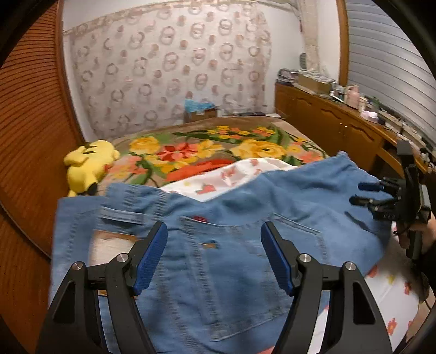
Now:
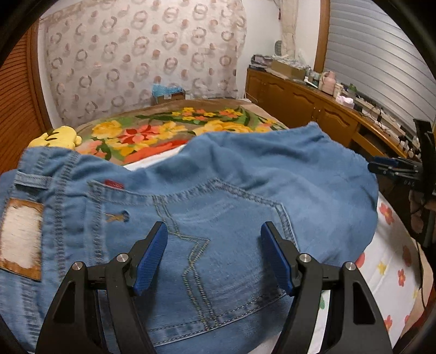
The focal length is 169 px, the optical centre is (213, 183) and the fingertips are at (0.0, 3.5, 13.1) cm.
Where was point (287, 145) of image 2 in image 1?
[322, 178]
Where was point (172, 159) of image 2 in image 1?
[236, 194]
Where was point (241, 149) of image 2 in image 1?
[290, 185]
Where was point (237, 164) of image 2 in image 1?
[289, 201]
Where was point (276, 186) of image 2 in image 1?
[317, 218]
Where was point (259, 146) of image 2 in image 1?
[302, 182]
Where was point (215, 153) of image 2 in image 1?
[274, 193]
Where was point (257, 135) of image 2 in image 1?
[300, 171]
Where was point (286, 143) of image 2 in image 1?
[322, 176]
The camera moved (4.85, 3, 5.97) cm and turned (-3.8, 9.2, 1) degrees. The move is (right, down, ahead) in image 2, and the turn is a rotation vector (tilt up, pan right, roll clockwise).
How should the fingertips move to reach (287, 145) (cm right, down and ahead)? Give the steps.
Match in image 1: (322, 178)
Lens distortion: too large to triangulate
Depth by eye ≈ 24.6 cm
Right of the camera ≈ 11.7 cm
Down from the camera ≈ -6.0 cm
From the fingertips = (right, down, depth) − fingertips = (11.7, -6.0, 24.6) − (0.0, 3.5, 13.1) = (11.7, -9.5, 11.5) cm
Between the fingers? no
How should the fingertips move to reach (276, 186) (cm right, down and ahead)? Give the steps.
Match in image 1: (317, 218)
Lens distortion: too large to triangulate
Depth by eye ≈ 17.0 cm
Right of the camera ≈ 6.7 cm
Down from the camera ≈ 0.4 cm
From the fingertips = (right, down, depth) − fingertips = (6.7, 0.4, 17.0) − (0.0, 3.5, 13.1) = (6.7, -3.1, 3.9) cm
Between the fingers? no
